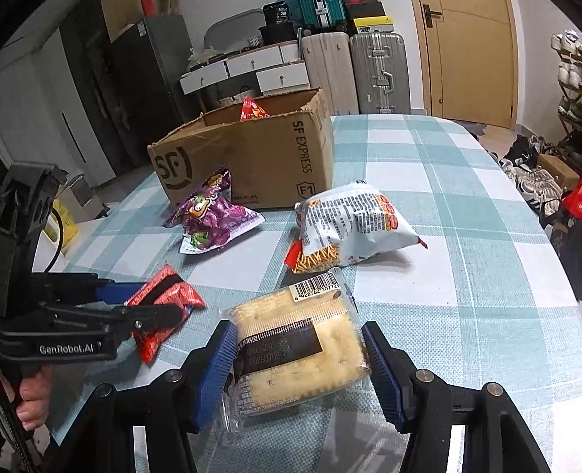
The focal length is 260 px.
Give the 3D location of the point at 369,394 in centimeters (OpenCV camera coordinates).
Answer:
(4.5, 9.1, 12.1)

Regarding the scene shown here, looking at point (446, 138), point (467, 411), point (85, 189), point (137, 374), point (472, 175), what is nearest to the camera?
point (467, 411)

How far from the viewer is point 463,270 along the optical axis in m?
0.171

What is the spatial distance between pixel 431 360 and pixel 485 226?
0.521 ft

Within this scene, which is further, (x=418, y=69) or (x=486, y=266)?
(x=418, y=69)

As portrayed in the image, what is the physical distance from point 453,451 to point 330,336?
0.108m

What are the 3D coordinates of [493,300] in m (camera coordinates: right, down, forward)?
(0.154, 0.044, 0.143)

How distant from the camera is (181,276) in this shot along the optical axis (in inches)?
9.45

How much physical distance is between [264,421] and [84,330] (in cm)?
12.7

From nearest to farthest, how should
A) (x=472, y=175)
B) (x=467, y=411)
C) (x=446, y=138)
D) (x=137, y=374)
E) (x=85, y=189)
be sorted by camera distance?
(x=467, y=411)
(x=137, y=374)
(x=472, y=175)
(x=446, y=138)
(x=85, y=189)

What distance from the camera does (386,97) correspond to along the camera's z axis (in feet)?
4.939

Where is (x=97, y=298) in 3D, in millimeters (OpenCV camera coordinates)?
(-179, 51, 179)

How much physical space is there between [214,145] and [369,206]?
0.559 feet

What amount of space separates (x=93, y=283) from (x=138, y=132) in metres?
2.723

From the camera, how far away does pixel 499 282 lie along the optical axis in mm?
153

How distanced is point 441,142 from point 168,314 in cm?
46.4

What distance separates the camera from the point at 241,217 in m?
0.252

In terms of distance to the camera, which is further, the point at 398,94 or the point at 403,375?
the point at 398,94

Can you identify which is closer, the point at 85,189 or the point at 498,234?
the point at 498,234

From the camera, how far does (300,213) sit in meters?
0.212

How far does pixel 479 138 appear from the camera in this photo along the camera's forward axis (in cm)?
149.3

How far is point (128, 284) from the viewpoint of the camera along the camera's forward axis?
0.662 ft

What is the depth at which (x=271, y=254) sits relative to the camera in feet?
0.765
